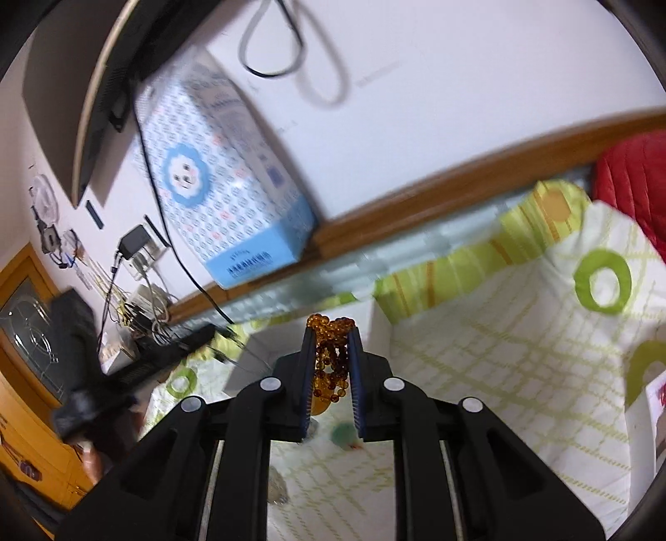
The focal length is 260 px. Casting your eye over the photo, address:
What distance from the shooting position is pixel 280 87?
0.781ft

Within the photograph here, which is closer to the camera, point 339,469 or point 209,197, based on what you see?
point 339,469

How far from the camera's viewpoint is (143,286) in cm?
52.5

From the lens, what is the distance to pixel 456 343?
0.197 meters

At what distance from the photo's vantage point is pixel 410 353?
0.730 ft

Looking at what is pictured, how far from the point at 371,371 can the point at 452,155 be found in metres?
0.257

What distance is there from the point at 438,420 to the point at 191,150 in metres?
0.293

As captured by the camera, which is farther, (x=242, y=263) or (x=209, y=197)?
(x=242, y=263)

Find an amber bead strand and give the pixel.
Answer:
(331, 358)

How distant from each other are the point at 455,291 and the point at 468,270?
0.096 feet

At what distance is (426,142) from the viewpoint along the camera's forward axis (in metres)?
0.240

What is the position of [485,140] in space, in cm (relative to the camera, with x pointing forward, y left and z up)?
(21.5, -17.1, 14.6)

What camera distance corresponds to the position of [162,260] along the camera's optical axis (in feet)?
1.611

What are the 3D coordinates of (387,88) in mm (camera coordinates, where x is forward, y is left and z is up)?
(216, -61, 196)

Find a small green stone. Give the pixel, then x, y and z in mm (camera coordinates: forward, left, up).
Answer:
(344, 433), at (190, -12, -139)

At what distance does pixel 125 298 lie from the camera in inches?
25.36

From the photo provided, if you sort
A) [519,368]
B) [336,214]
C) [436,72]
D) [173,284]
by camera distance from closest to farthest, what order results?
[519,368], [436,72], [336,214], [173,284]

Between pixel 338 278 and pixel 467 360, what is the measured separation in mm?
232

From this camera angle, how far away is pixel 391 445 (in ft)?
0.524
